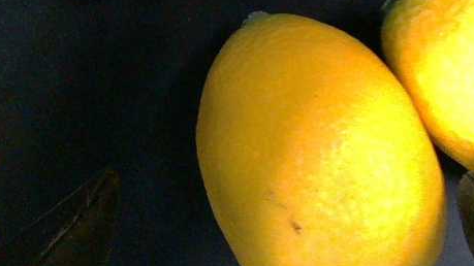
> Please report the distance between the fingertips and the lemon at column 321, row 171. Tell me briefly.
1.8 cm from the fingertips.
